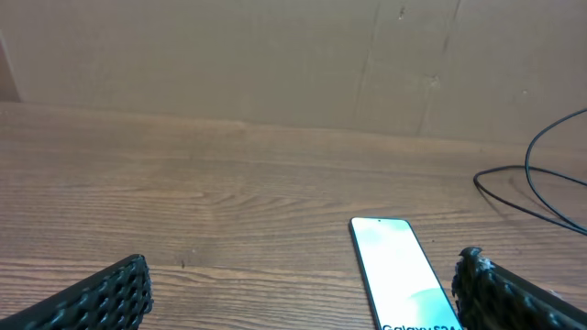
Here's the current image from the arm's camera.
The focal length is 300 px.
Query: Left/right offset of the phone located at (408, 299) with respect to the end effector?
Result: right: 10.7 cm
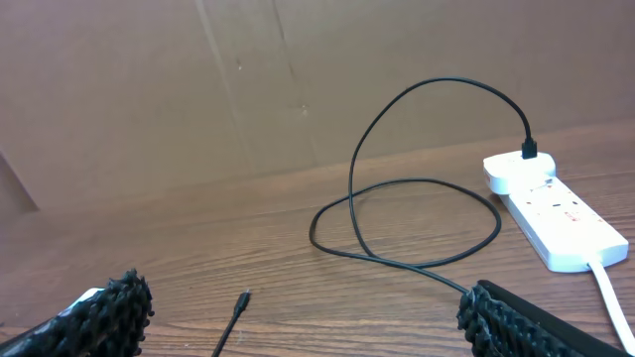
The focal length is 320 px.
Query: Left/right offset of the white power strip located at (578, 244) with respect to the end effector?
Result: right: 23.4 cm
